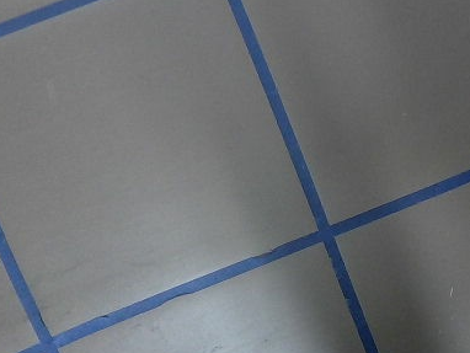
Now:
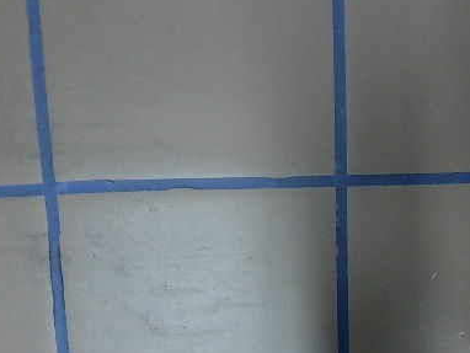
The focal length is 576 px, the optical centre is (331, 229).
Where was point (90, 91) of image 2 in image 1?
[54, 238]
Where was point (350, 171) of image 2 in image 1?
[331, 221]
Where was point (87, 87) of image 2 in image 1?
[50, 235]
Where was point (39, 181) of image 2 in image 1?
[36, 341]
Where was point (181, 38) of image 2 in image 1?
[122, 155]
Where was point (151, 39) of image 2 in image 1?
[95, 167]
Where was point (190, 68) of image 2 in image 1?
[141, 180]
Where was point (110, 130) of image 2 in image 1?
[86, 268]
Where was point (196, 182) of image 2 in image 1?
[186, 287]
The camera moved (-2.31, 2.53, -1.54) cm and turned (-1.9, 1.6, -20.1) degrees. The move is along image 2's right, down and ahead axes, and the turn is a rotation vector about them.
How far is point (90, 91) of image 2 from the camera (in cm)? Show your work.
Match in image 1: (54, 238)
Lens distortion: small
Without the rotation = (54, 238) rotated by (1.9, -1.6, 20.1) degrees = (51, 119)
Disparity in x = 51 - 90 = -39 px
Pixels from centre = 51 - 331 = -280 px
Depth = (focal length * move right - pixels from centre * move ahead) / disparity = (576 * (-2.31) - (-280) * (-1.54)) / (-39) = (-1330.56 - 431.2) / (-39) = -1761.76 / (-39) = 45.2 cm
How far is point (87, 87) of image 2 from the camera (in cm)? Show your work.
Match in image 1: (50, 235)
Lens distortion: small
Without the rotation = (50, 235) rotated by (1.9, -1.6, 20.1) degrees = (48, 115)
Disparity in x = 48 - 87 = -39 px
Pixels from centre = 48 - 331 = -283 px
Depth = (focal length * move right - pixels from centre * move ahead) / disparity = (576 * (-2.31) - (-283) * (-1.54)) / (-39) = (-1330.56 - 435.82) / (-39) = -1766.38 / (-39) = 45.3 cm
